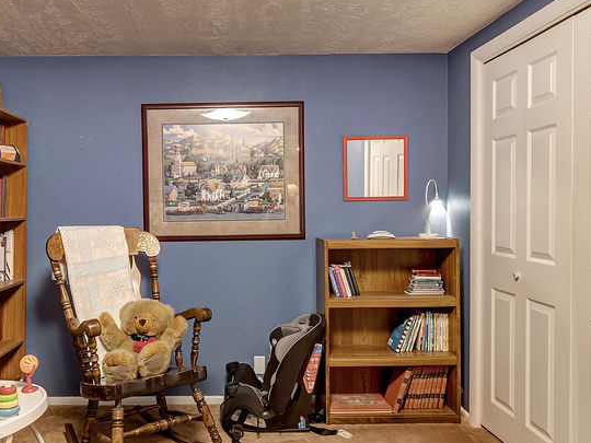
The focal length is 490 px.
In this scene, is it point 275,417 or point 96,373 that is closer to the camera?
point 96,373

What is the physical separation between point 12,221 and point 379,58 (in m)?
2.61

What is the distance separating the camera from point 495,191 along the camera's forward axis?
9.69 feet

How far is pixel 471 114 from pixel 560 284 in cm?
116

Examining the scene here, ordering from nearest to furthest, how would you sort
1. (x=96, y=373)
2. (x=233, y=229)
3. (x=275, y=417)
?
(x=96, y=373), (x=275, y=417), (x=233, y=229)

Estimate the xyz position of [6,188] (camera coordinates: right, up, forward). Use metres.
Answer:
(-1.88, 0.22, 2.91)

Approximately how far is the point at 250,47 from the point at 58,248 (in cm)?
170

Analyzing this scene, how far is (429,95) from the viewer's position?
3475mm

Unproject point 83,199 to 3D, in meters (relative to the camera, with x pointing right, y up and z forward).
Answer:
(-1.42, 0.15, 3.09)

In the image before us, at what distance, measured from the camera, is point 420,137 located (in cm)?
347

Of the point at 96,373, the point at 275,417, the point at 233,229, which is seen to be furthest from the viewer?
the point at 233,229

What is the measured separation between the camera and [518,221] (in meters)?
2.73

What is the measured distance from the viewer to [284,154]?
3.31m

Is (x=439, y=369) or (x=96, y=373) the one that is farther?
(x=439, y=369)

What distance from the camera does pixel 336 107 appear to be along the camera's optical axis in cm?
338

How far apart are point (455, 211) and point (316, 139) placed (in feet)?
3.26

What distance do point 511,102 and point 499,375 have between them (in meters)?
1.47

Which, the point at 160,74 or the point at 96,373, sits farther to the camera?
the point at 160,74

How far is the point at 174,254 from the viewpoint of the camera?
3.21m

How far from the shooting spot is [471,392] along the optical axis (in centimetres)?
314

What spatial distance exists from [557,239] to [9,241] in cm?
296

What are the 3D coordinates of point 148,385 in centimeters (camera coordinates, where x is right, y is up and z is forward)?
(-73, -80, 228)

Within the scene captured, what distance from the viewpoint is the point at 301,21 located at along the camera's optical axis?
2.72m
